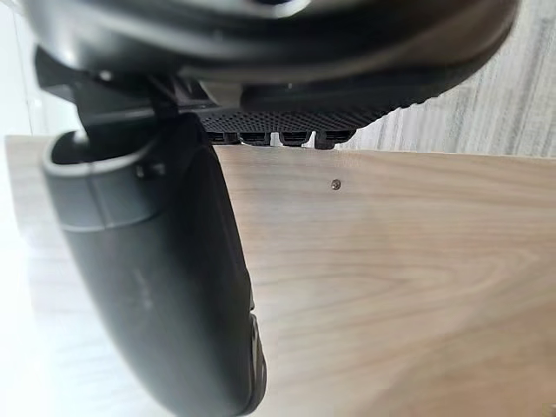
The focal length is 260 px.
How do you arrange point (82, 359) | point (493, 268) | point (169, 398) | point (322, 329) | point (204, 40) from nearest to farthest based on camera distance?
point (204, 40) < point (169, 398) < point (82, 359) < point (322, 329) < point (493, 268)

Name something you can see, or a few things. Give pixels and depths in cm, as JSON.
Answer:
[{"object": "door", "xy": [391, 287], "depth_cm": 23.7}]

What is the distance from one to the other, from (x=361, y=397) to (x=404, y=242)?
5.93 inches

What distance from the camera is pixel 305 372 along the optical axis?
22.1 centimetres

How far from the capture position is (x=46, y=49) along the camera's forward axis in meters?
0.04

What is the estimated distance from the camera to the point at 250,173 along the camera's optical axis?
18.3 cm

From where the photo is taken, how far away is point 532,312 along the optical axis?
12.18 inches

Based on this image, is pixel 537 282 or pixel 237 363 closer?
pixel 237 363

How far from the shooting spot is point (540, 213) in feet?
0.94

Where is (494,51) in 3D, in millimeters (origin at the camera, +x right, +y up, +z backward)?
(50, 38, -61)

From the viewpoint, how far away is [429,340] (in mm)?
261

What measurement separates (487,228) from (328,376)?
0.696 feet

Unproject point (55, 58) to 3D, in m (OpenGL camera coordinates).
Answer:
(-0.041, 0.027, -0.046)

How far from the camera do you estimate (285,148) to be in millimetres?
188

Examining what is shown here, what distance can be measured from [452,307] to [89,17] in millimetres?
327

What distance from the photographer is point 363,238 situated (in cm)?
22.0

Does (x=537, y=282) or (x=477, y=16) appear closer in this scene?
(x=477, y=16)

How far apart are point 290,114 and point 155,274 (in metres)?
0.05
